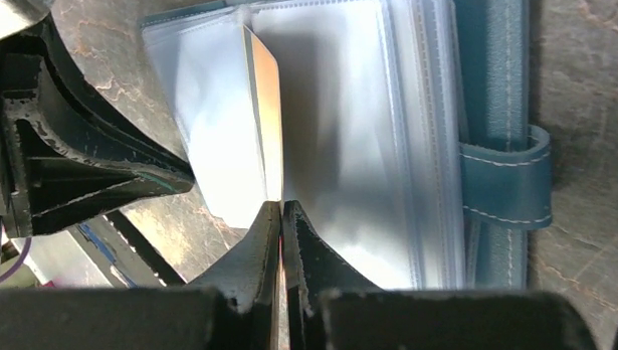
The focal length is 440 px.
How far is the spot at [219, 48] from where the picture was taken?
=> about 16.7 centimetres
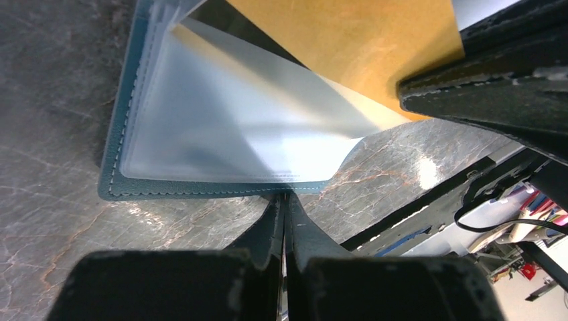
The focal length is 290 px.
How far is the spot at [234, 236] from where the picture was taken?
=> about 15.9 centimetres
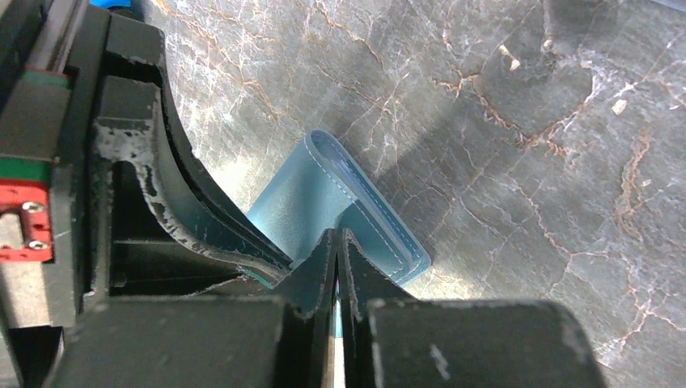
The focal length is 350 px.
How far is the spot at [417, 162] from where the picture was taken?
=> about 14.0 centimetres
